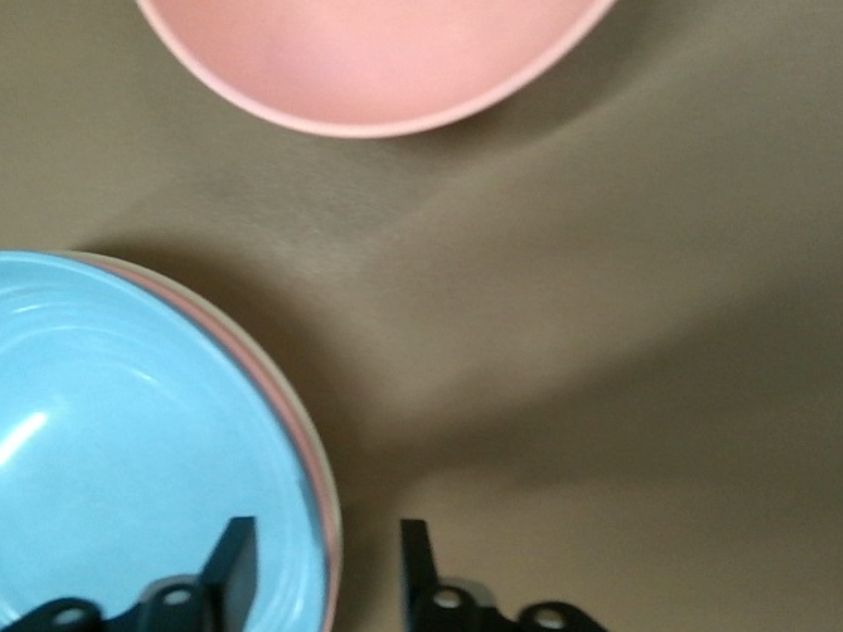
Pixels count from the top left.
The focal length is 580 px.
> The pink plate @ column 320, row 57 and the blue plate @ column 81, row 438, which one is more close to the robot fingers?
blue plate
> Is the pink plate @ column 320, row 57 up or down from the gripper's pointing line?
up
